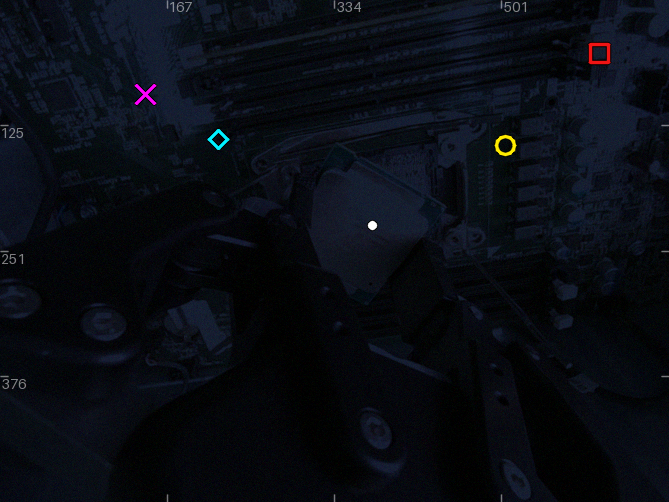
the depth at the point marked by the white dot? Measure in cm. Approximately 15.0 cm
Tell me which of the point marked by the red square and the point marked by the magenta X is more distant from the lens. The point marked by the magenta X
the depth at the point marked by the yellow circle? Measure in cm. Approximately 18.1 cm
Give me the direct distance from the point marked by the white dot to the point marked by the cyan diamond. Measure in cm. Approximately 7.0 cm
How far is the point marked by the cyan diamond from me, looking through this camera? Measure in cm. Approximately 16.4 cm
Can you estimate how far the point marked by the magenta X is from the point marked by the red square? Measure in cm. Approximately 17.4 cm
